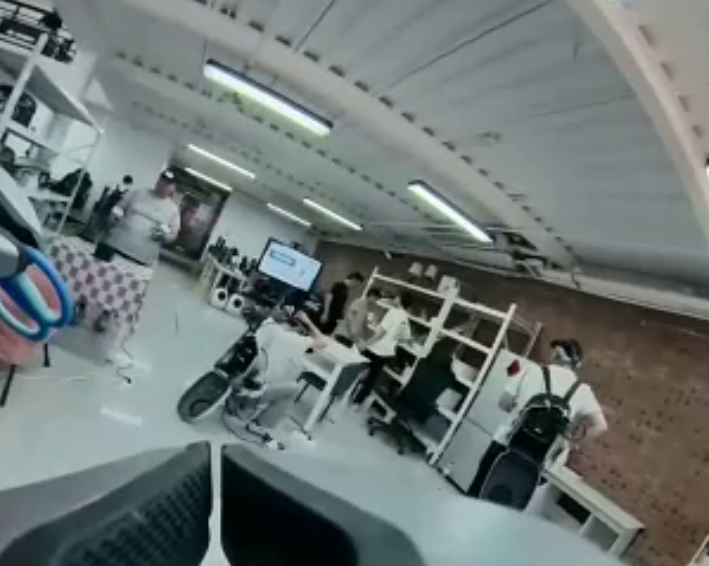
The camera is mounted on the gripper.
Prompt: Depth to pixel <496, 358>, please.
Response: 4.83 metres

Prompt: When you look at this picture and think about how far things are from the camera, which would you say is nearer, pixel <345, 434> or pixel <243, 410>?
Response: pixel <243, 410>

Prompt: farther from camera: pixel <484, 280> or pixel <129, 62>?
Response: pixel <484, 280>

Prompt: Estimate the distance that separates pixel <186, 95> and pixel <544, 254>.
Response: 5.63 metres

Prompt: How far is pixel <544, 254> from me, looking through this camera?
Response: 5.15 metres

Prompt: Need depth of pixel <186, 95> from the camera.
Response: 4.53 metres

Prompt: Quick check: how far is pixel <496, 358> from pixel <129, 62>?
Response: 6.56 metres

